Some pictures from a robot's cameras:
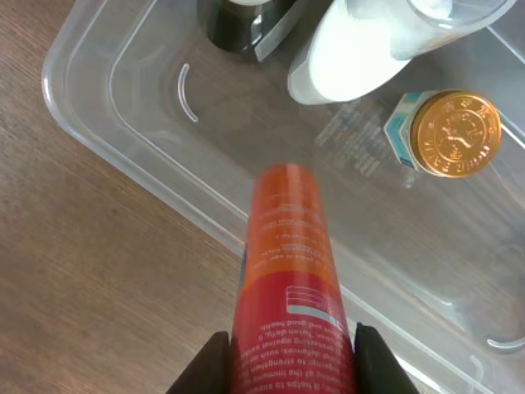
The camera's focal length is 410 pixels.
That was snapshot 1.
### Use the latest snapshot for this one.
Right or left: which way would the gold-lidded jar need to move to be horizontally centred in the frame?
left

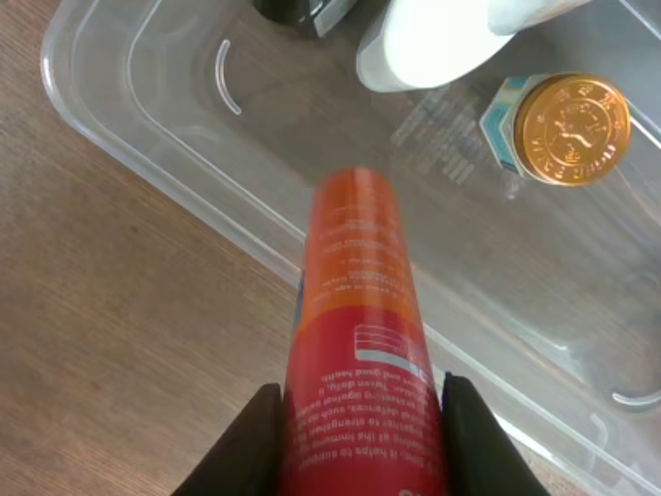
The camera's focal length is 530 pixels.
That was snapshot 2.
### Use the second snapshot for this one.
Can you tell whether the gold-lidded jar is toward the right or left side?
right

